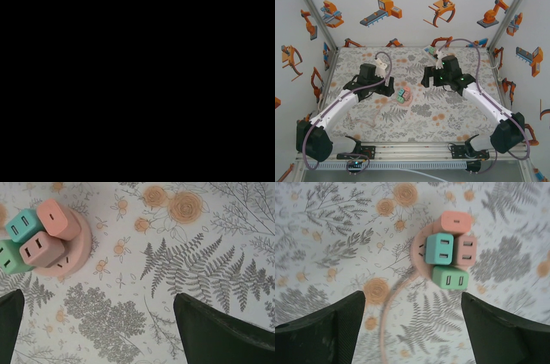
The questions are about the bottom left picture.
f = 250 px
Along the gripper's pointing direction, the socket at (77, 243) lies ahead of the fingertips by 14.9cm.
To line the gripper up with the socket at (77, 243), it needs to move 2.9cm left.
